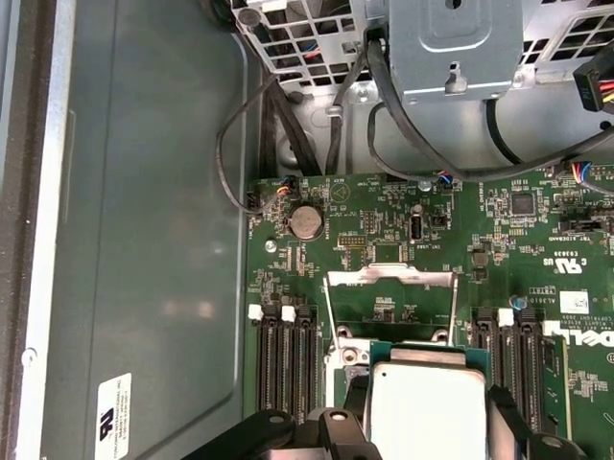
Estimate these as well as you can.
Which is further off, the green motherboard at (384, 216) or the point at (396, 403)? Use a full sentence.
Of the green motherboard at (384, 216) and the point at (396, 403), the one with the larger depth is the green motherboard at (384, 216).

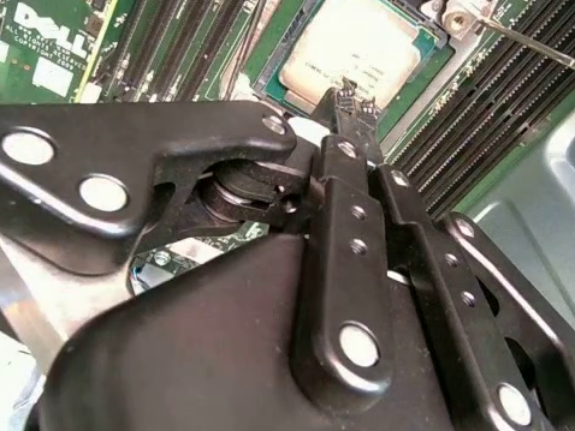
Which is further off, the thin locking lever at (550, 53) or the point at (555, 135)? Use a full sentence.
Of the thin locking lever at (550, 53) and the point at (555, 135), the one with the larger depth is the point at (555, 135).

